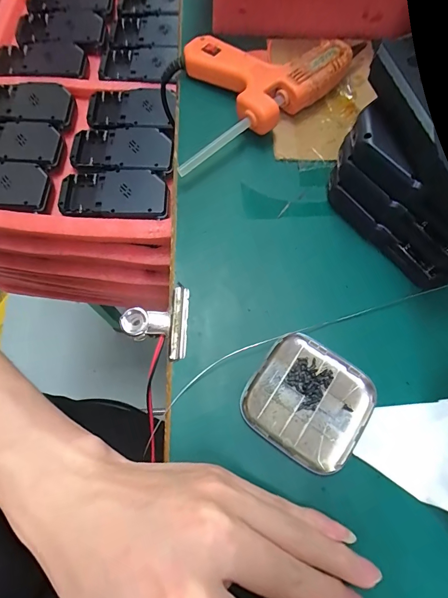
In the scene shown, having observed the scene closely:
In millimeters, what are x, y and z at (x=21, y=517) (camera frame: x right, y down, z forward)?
(-99, 107, 173)

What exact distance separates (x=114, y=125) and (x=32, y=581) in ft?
1.502

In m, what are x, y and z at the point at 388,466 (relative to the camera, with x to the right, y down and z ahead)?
(0.099, 0.101, 0.212)

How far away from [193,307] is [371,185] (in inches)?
5.80

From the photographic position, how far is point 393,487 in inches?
8.37

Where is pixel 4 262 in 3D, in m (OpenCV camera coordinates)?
(-0.274, -0.045, 0.439)

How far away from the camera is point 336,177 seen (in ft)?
0.840

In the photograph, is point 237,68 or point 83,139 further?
point 83,139

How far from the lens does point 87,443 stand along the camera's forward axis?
7.87 inches

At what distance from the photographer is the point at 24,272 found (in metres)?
0.454

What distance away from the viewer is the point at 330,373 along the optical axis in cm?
23.1

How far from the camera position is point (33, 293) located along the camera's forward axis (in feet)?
1.812

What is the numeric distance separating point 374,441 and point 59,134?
1.441 feet

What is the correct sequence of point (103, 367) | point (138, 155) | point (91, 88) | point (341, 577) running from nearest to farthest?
point (341, 577) < point (138, 155) < point (91, 88) < point (103, 367)

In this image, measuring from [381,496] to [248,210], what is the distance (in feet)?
0.688

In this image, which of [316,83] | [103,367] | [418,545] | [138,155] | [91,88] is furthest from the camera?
[103,367]

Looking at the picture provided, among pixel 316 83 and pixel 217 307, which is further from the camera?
pixel 316 83

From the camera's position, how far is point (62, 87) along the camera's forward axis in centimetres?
42.7

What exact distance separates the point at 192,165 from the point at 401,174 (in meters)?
0.146

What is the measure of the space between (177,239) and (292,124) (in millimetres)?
144

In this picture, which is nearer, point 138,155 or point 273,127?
point 273,127

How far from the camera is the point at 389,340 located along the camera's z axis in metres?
0.243

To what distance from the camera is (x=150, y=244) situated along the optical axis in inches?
15.13
